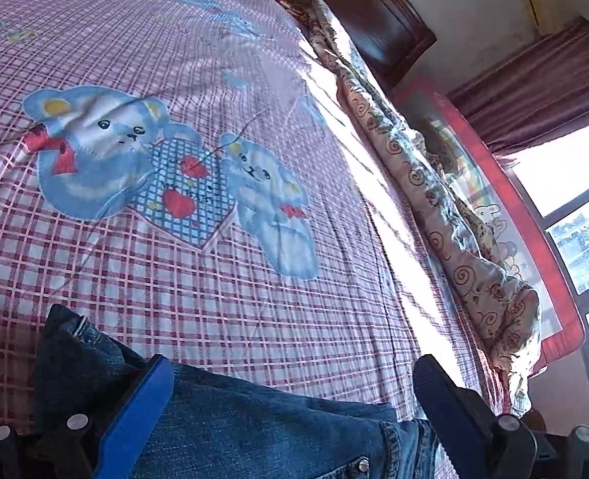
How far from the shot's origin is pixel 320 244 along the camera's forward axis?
319 millimetres

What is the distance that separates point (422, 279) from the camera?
1.726 feet

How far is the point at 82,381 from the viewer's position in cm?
8.4

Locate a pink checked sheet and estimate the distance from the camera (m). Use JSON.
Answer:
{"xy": [140, 289], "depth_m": 0.153}

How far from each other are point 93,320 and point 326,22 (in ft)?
4.304

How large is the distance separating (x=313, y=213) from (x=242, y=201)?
0.351 ft

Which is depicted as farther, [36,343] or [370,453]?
[370,453]

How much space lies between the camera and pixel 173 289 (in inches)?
6.69

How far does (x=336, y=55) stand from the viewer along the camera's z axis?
98.9cm

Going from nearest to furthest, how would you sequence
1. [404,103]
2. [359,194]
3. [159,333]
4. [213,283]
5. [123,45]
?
1. [159,333]
2. [213,283]
3. [123,45]
4. [359,194]
5. [404,103]

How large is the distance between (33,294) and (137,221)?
81 mm

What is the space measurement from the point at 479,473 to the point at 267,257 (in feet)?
0.705

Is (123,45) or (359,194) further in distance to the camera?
(359,194)

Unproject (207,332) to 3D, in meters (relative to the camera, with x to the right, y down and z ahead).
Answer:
(-0.051, 0.054, 0.170)

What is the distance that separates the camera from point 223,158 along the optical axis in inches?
10.90

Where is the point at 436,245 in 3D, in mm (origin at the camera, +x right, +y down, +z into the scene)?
(333, 8, 674)

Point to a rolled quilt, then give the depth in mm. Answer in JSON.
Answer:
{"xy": [442, 198], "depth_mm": 722}

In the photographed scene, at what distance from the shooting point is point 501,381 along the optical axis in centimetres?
65.0

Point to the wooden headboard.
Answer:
[367,3]

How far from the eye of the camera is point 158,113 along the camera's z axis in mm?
243
